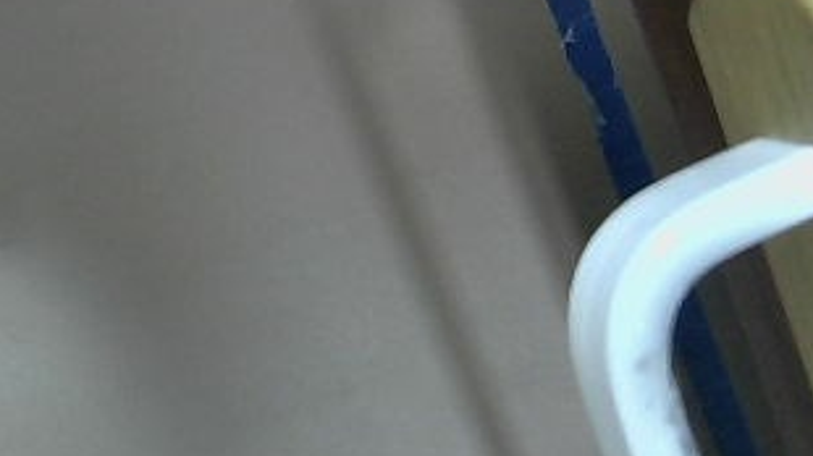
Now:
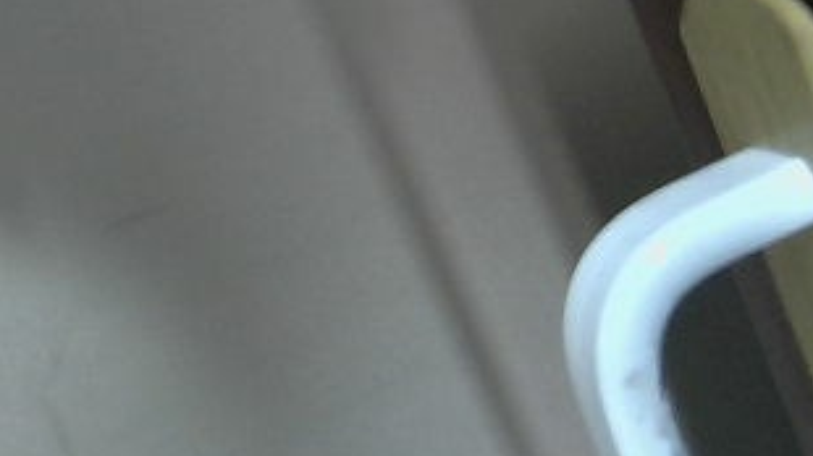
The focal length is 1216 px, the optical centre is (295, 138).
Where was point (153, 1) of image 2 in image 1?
[11, 26]
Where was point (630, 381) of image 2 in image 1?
moved
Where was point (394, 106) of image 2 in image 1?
[258, 141]
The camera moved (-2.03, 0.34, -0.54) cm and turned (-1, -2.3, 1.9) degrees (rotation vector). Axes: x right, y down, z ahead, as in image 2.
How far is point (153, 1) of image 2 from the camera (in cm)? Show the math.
In image 1: (11, 26)
Lens distortion: small
With the camera's turn undone = (11, 26) rotated by (1, 2.3, -1.9) degrees = (58, 14)
Shift in x = 58 - 153 = -95 px
Pixels from centre = 58 - 295 = -237 px
Depth = (focal length * move right - pixels from centre * move ahead) / shift = (1216 * (-2.03) - (-237) * (-0.54)) / (-95) = (-2468.48 - 127.98) / (-95) = -2596.46 / (-95) = 27.3 cm
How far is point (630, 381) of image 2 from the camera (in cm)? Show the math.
In image 1: it moved, so can't triangulate
Estimated depth ≈ 15.2 cm
